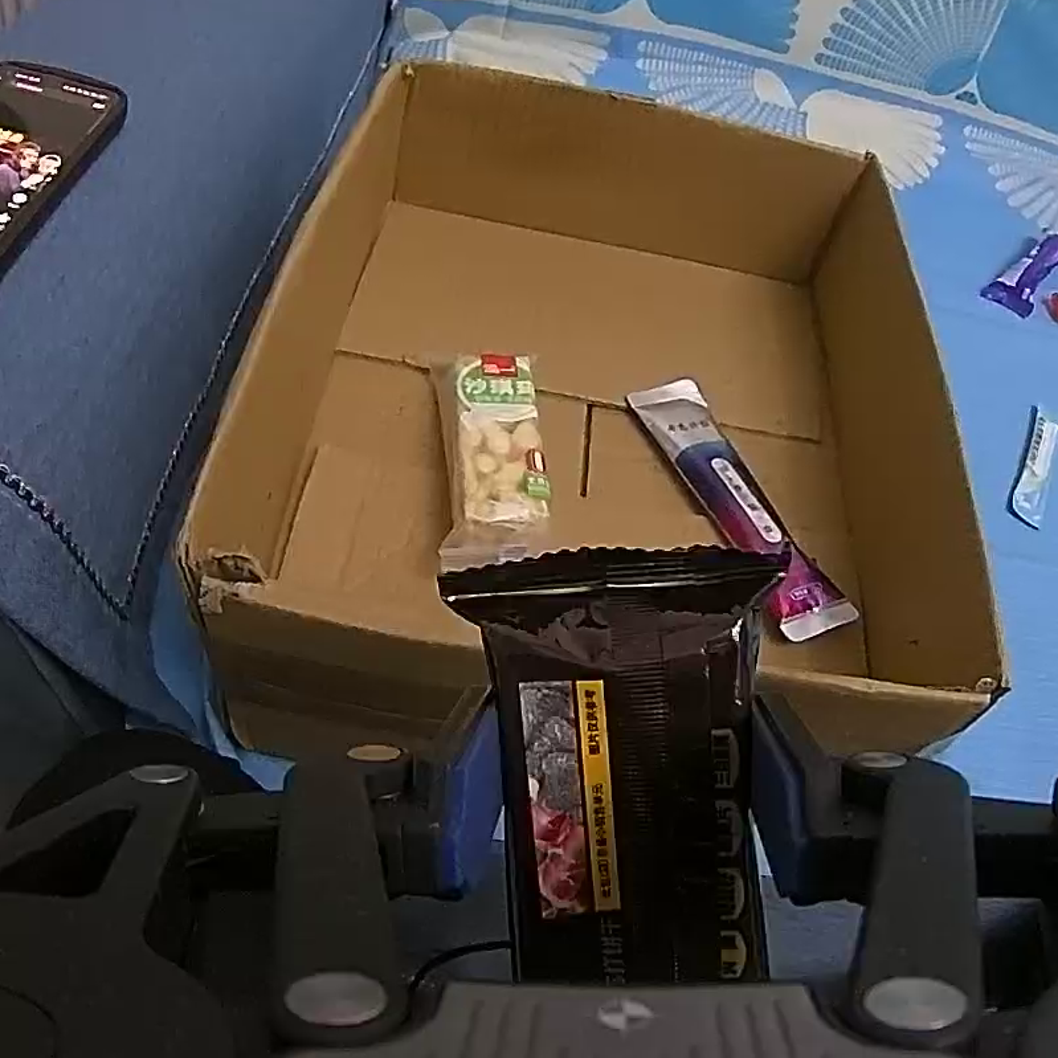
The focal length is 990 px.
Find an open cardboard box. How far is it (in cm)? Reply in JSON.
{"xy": [919, 329], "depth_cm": 45.2}
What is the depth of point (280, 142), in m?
0.489
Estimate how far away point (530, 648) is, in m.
0.138
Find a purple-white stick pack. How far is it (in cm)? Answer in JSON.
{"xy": [736, 501], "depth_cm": 46.6}
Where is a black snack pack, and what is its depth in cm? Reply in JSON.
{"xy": [629, 780], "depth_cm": 13.6}
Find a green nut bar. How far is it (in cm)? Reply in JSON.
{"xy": [499, 450], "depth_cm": 43.7}
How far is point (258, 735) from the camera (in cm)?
36.4
